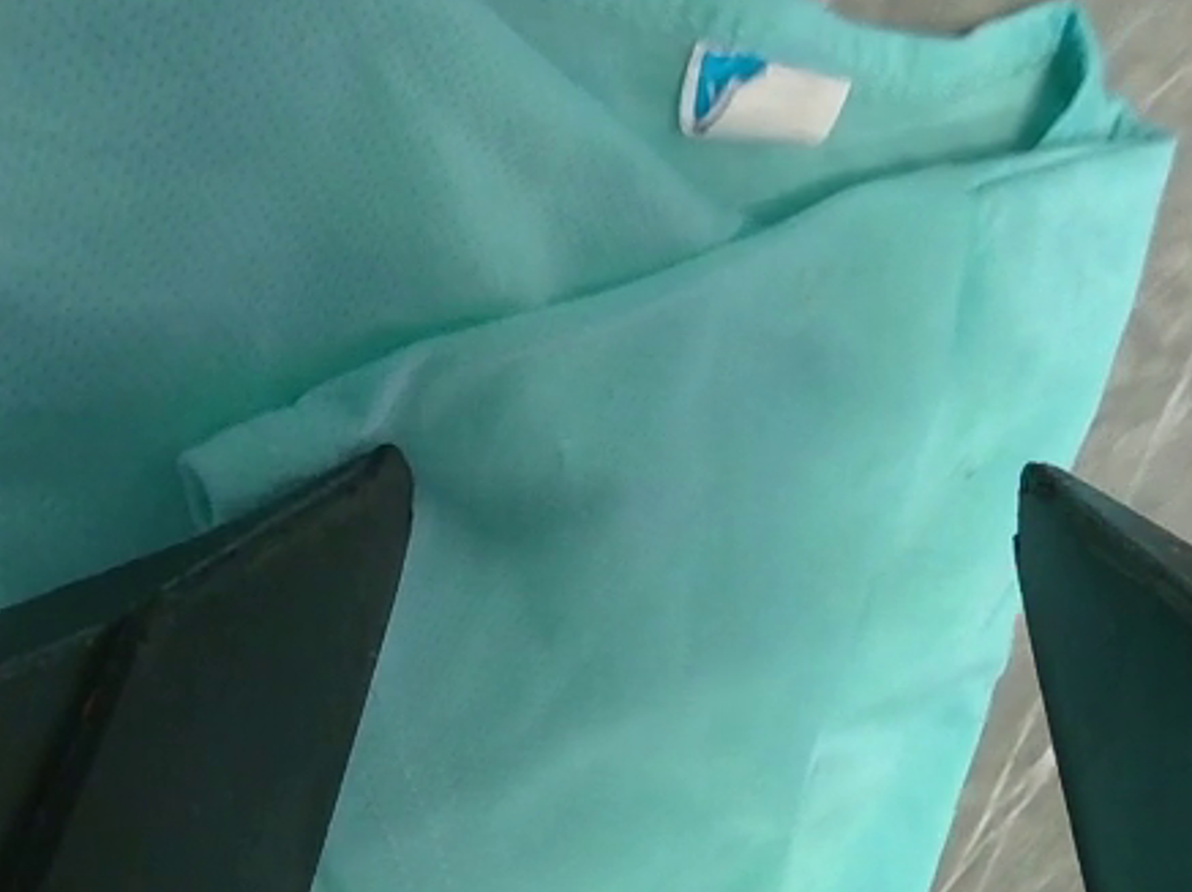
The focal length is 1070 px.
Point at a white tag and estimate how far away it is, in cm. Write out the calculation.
Location: (737, 94)
Edge pixels: (756, 139), (770, 64)
Apparent span = √((770 - 756)² + (139 - 64)²) = 76 px
True span ≈ 1.2 cm
Distance from the camera = focal length · true span / apparent span = 1070 · 1.2 / 76 = 16.9 cm
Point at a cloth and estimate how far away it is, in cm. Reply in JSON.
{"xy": [325, 167], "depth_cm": 13.0}
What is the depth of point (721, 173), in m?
0.17
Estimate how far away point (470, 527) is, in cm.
15.5
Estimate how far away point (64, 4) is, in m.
0.11
